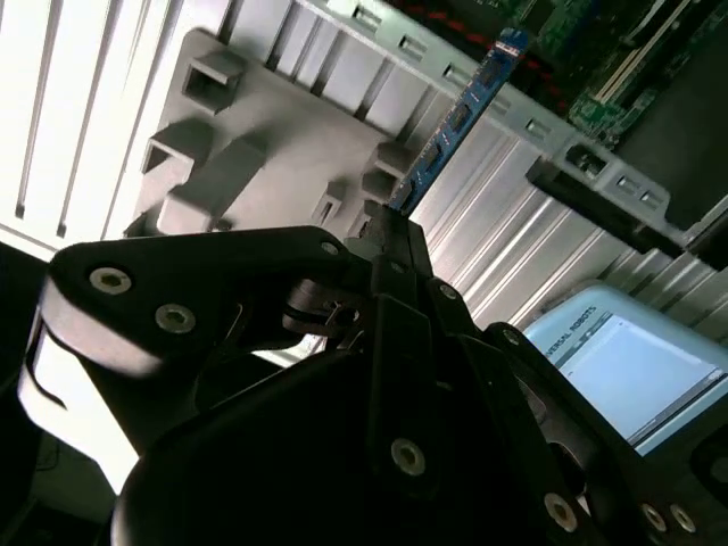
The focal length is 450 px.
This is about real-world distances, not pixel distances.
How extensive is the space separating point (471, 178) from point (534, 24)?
0.122 meters

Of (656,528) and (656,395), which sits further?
(656,395)

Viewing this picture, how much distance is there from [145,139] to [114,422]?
376 millimetres

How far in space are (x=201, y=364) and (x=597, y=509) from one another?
0.084 m

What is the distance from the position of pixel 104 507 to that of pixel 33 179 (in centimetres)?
208.1

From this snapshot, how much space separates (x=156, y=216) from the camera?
1.361 ft

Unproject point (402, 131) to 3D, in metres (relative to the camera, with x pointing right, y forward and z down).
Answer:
(0.033, 0.373, -0.114)

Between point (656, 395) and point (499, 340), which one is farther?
point (656, 395)

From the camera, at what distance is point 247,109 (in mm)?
361

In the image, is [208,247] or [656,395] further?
[656,395]

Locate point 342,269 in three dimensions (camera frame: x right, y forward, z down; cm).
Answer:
(-0.5, 11.5, 0.0)

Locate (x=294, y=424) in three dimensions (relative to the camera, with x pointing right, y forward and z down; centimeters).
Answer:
(-1.1, 7.0, 2.4)

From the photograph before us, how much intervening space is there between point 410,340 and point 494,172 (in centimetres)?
32.5

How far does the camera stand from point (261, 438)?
0.214 feet

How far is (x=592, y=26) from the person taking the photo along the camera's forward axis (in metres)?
0.294

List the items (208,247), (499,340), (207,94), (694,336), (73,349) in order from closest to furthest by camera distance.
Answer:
(73,349) → (208,247) → (499,340) → (207,94) → (694,336)

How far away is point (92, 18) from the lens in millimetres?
338

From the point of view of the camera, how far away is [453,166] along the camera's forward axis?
0.384 m

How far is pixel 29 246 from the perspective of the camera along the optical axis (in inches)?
17.60

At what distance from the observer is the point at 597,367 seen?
0.452 metres

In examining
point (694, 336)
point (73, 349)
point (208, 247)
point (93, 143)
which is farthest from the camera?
point (694, 336)

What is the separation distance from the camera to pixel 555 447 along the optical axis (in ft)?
0.351
